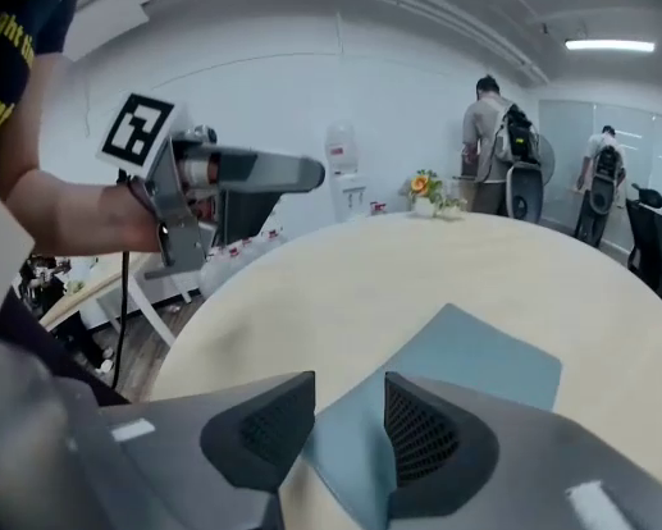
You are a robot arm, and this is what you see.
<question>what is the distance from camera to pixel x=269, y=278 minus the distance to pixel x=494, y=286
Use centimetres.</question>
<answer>14.9</answer>
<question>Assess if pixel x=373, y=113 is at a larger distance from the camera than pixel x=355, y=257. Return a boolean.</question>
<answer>true</answer>
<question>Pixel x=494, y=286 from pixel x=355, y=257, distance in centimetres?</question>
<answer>26.5</answer>
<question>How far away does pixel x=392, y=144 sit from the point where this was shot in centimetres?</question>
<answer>185.7</answer>
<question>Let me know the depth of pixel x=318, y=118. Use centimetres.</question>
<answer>161.1</answer>
